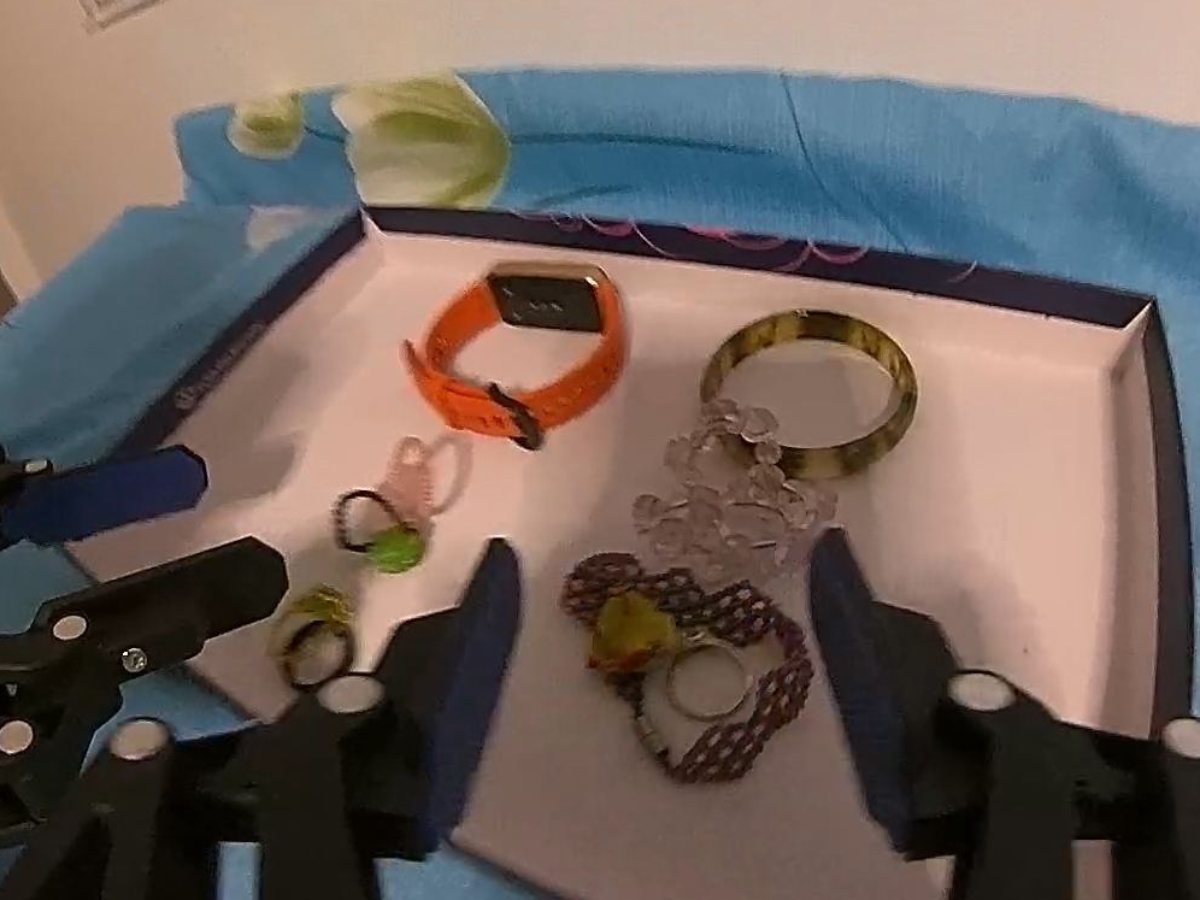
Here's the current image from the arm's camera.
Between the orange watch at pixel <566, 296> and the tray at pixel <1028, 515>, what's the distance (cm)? Best guess: 15.3 centimeters.
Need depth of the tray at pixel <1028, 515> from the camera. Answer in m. 0.170 meters, roughly.
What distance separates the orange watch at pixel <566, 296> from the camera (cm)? I'd estimate 23.7 centimeters.
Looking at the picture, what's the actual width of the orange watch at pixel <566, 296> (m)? About 0.067 meters across.
